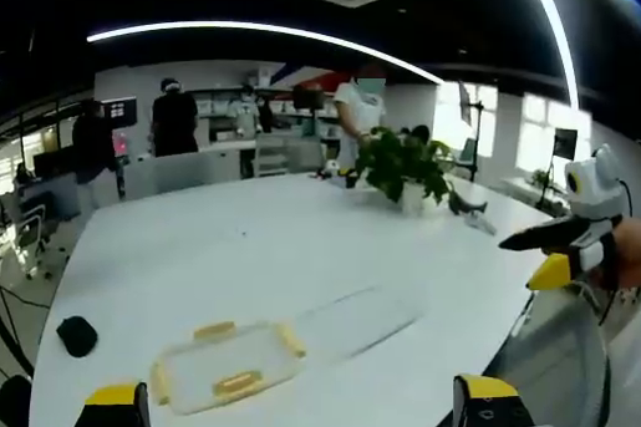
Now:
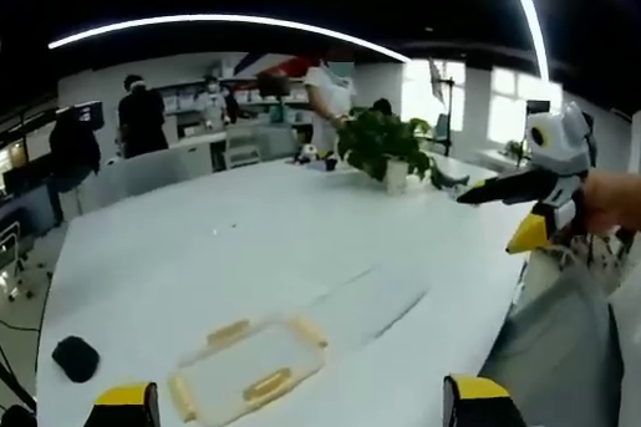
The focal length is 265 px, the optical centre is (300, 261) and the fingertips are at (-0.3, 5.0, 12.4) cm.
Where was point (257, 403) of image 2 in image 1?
[226, 399]
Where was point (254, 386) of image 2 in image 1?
[223, 382]
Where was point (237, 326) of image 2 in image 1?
[221, 327]
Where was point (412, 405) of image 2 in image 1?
[387, 421]
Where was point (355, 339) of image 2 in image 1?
[335, 353]
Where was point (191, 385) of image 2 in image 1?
[170, 373]
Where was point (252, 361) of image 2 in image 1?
[229, 361]
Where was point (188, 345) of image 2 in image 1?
[177, 336]
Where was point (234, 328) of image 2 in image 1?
[219, 328]
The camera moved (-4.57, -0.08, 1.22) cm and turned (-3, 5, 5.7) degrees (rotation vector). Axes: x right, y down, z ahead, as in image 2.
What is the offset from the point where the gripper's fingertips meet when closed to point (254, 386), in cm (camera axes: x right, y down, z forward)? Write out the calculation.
In image 1: (223, 382)
Lens distortion: significant, but it mostly cancels in the depth
Without the rotation = (223, 382) rotated by (3, -5, -5.7) degrees = (211, 377)
Disparity in x = 211 - 254 = -43 px
Pixels from centre = 211 - 300 = -89 px
Depth = (focal length × move right - pixels from centre × move ahead) / disparity = (265 × (-4.57) - (-89) × 1.22) / (-43) = (-1211.05 - (-108.58)) / (-43) = -1102.47 / (-43) = 25.6 cm
Right of the camera ≈ -4.9 cm
Down from the camera ≈ 13.3 cm
Offset = (right, down, depth) - fingertips = (-4.9, 13.3, 25.6) - (-0.3, 5.0, 12.4) = (-4.6, 8.3, 13.2) cm
Between the fingers? no
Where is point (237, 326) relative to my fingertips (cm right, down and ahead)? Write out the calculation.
In image 1: (221, 327)
Lens distortion: small
Without the rotation = (221, 327) rotated by (3, -5, -5.7) degrees = (203, 323)
Disparity in x = 203 - 237 = -34 px
Pixels from centre = 203 - 300 = -97 px
Depth = (focal length × move right - pixels from centre × move ahead) / disparity = (265 × (-4.57) - (-97) × 1.22) / (-34) = (-1211.05 - (-118.34)) / (-34) = -1092.71 / (-34) = 32.1 cm
Right of the camera ≈ -8.0 cm
Down from the camera ≈ 8.3 cm
Offset = (right, down, depth) - fingertips = (-8.0, 8.3, 32.1) - (-0.3, 5.0, 12.4) = (-7.7, 3.3, 19.7) cm
Between the fingers? no
